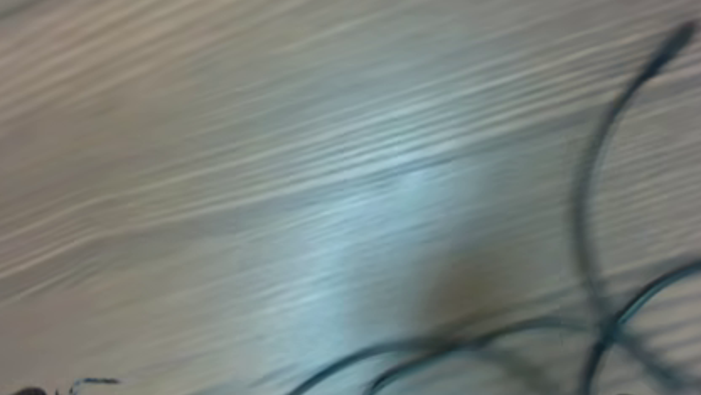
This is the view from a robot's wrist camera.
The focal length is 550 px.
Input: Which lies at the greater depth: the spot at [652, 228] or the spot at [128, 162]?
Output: spot at [128, 162]
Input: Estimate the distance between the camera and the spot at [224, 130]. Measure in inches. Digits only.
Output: 13
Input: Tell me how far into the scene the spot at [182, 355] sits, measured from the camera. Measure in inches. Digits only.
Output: 12
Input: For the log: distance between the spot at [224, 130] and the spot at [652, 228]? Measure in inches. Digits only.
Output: 9
